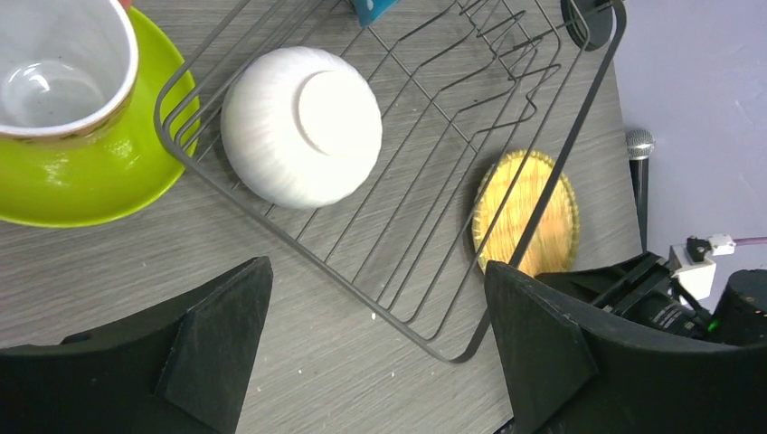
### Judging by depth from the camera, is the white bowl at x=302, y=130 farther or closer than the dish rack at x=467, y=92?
closer

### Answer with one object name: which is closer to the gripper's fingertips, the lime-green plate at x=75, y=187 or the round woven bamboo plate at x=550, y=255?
lime-green plate

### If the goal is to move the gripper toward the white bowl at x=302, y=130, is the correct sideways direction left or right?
left

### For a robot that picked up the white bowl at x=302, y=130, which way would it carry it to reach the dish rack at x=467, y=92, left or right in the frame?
right

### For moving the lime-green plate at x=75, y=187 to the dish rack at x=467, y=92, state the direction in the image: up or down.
up

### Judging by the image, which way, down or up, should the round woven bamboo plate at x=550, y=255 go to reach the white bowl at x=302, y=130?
up

